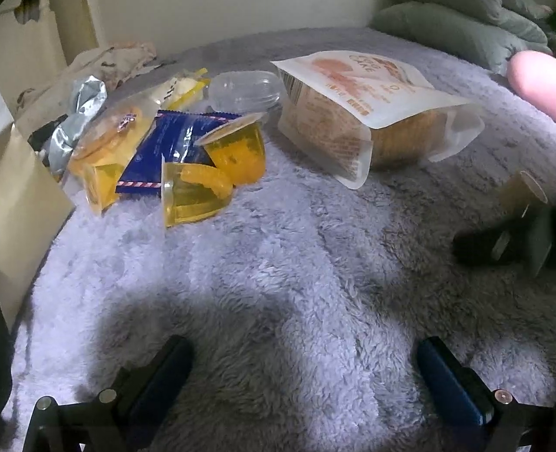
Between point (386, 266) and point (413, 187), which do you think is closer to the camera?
point (386, 266)

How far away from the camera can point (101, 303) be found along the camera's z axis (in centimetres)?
12.2

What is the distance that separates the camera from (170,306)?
116 mm

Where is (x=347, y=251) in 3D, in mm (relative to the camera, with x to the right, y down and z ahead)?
(33, 12, 124)

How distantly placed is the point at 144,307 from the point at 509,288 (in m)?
0.183

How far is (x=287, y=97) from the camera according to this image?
17.9cm

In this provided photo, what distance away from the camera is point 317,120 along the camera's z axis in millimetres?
154

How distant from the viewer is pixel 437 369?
71 millimetres

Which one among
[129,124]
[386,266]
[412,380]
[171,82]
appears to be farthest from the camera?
[171,82]

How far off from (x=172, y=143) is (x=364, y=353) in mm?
176

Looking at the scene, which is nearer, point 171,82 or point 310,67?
point 310,67

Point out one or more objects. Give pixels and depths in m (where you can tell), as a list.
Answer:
- paper bag (1, 194)
- clear plastic lid (245, 89)
- round biscuit pack (114, 133): 0.196 m
- big white snack bag (370, 107): 0.122 m
- silver wrapper (75, 115)
- blue packet (170, 146): 0.176 m

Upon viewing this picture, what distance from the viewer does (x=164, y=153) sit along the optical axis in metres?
0.174

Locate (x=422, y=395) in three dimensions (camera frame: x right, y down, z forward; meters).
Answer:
(0.053, 0.062, 0.074)

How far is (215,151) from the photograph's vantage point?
0.509ft

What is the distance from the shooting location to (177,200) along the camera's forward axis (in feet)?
0.468

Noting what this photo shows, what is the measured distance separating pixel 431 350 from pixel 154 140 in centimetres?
21.3

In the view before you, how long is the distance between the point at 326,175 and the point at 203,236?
3.25 inches
